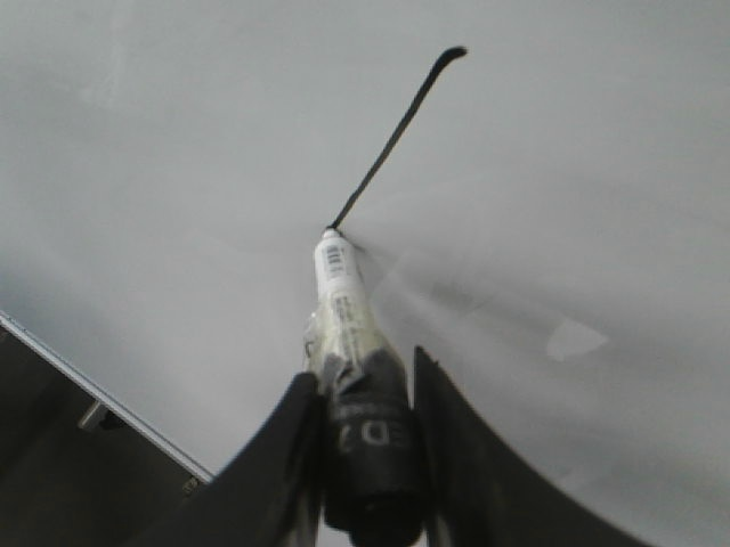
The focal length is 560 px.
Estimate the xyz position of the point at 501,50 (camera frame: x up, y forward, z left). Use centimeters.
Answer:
(5.7, 15.3, -3.8)

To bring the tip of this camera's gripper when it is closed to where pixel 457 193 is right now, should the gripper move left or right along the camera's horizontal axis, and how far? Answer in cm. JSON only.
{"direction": "right", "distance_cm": 2.8}

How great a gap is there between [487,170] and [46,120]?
24.9 centimetres

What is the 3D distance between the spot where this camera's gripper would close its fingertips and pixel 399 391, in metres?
0.017

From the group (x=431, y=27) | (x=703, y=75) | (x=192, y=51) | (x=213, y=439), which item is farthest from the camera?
(x=213, y=439)

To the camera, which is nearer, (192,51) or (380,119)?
(380,119)

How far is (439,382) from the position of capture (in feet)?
0.329

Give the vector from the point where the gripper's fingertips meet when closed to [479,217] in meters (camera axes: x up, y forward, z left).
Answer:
(0.046, 0.065, -0.035)

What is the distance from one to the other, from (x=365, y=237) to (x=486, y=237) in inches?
1.97

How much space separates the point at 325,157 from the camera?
8.16 inches

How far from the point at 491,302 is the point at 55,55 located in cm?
23.5

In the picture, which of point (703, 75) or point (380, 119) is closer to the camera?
point (703, 75)

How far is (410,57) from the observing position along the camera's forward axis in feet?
0.556

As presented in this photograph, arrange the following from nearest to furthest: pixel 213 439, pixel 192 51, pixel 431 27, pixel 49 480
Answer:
pixel 431 27 < pixel 192 51 < pixel 213 439 < pixel 49 480

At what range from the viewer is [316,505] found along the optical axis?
2.71 inches

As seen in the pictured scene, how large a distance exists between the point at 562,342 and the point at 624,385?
0.073 ft

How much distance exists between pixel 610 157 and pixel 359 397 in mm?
99

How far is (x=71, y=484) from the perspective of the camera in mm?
1209

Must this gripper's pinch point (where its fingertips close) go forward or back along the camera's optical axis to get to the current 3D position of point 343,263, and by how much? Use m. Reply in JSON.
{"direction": "forward", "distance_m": 0.060}

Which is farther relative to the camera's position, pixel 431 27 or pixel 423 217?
pixel 423 217

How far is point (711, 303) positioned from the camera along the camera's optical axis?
0.153 metres

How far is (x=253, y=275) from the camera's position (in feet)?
0.873

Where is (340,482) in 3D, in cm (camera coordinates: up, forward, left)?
(-3.1, 7.8, 0.3)

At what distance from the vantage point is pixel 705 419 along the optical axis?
0.557 ft

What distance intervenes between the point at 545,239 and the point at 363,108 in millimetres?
73

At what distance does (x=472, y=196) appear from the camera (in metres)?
0.180

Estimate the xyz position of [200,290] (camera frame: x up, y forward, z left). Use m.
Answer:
(-0.016, 0.298, 0.085)
